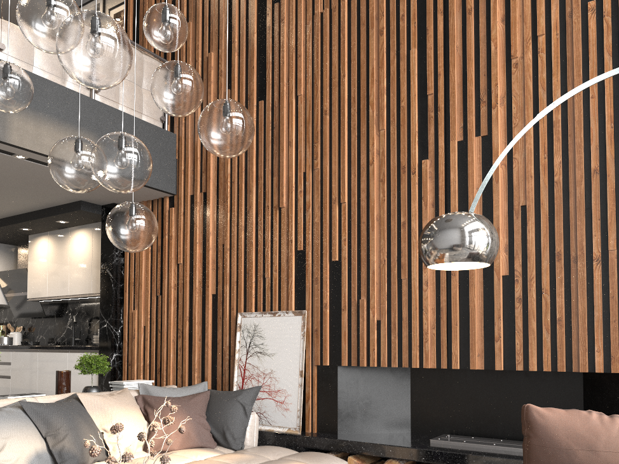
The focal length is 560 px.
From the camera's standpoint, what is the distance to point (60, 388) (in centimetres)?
416

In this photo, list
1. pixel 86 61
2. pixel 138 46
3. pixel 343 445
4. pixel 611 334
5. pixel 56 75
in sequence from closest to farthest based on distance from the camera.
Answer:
pixel 86 61, pixel 611 334, pixel 343 445, pixel 56 75, pixel 138 46

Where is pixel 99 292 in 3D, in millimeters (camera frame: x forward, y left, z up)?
(6152, 2341, -672)

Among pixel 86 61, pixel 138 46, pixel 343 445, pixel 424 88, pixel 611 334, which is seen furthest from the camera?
pixel 138 46

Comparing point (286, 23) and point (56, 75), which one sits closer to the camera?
point (56, 75)

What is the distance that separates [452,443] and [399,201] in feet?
5.95

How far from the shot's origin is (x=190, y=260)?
211 inches

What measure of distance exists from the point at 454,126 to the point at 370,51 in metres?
0.99

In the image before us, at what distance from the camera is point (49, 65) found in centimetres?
471

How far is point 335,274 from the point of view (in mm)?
4462

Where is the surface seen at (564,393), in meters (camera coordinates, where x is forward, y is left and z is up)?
(3.80, -1.79, -1.13)

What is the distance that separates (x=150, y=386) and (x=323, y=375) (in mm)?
1401

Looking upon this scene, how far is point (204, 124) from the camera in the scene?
92.5 inches

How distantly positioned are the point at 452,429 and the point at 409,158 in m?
2.10

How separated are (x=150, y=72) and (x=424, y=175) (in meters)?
2.99

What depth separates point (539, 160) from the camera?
3.78 metres

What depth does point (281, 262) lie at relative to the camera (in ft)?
15.6

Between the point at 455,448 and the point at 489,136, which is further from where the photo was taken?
the point at 489,136

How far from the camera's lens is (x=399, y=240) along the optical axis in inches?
166

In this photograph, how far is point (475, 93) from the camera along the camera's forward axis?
4105mm

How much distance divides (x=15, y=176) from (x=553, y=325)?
4.54 metres

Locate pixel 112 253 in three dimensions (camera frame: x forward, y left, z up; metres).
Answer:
(5.80, 2.04, -0.23)

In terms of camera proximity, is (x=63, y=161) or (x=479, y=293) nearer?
(x=63, y=161)
